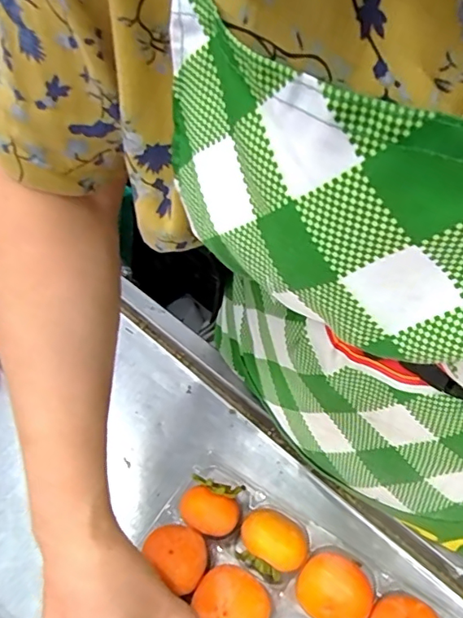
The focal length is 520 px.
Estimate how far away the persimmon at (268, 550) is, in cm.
39.3
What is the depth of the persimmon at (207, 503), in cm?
41.4
